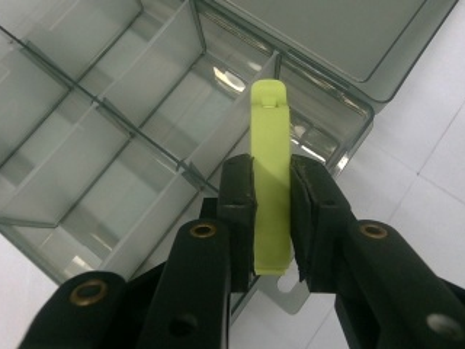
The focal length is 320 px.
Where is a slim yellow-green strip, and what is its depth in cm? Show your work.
Position in the image: (269, 122)
Edges: (268, 80), (274, 273)
Span in pixels = √((274 − 268)² + (273 − 80)²) = 193 px
Physical span ≈ 6.4 cm
Depth = focal length × physical span ÷ span in pixels = 320 × 6.4 ÷ 193 = 10.6 cm
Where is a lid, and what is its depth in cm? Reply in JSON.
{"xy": [364, 38], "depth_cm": 17.8}
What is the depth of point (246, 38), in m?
0.143
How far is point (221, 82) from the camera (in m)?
0.177
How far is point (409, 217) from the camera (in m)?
0.159
